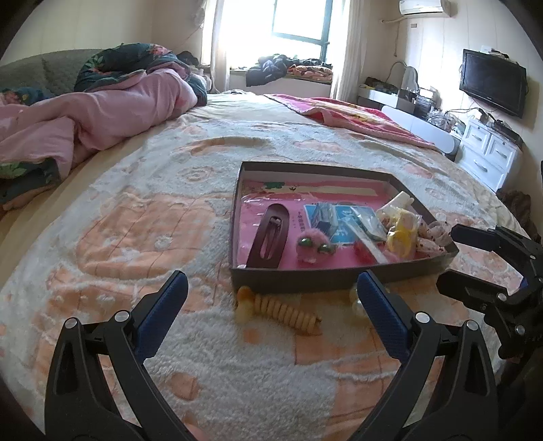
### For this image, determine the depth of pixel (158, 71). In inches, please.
Close to 27.9 in.

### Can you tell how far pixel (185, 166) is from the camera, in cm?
Roughly 40.4 cm from the viewpoint.

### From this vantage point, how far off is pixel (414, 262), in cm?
The depth is 18.4 cm.

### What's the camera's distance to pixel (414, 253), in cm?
About 22.4 cm from the camera.

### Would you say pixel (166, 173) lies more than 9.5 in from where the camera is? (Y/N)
Y

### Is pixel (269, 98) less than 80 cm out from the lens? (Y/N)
N

